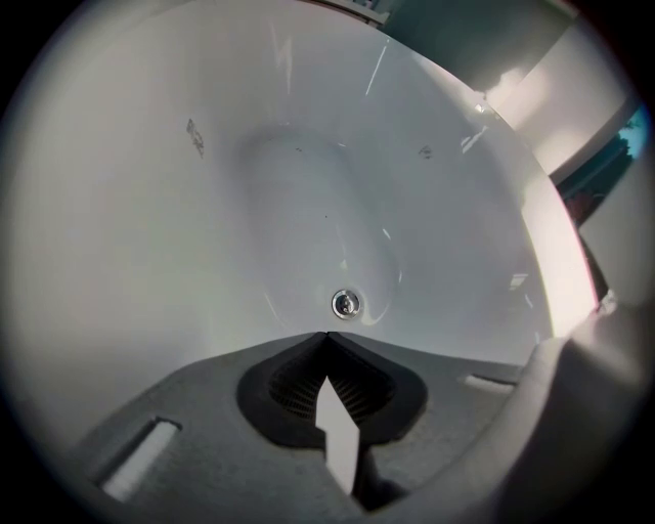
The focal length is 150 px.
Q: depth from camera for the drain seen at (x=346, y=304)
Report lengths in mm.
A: The camera is 343 mm from the drain seen at (x=346, y=304).
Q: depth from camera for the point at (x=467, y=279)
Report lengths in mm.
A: The camera is 265 mm from the point at (x=467, y=279).
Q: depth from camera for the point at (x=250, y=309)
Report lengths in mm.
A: The camera is 286 mm from the point at (x=250, y=309).
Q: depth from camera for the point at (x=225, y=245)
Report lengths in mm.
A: The camera is 313 mm from the point at (x=225, y=245).
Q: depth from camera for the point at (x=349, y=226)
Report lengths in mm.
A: The camera is 416 mm from the point at (x=349, y=226).
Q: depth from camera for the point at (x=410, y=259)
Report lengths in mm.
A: The camera is 371 mm from the point at (x=410, y=259).
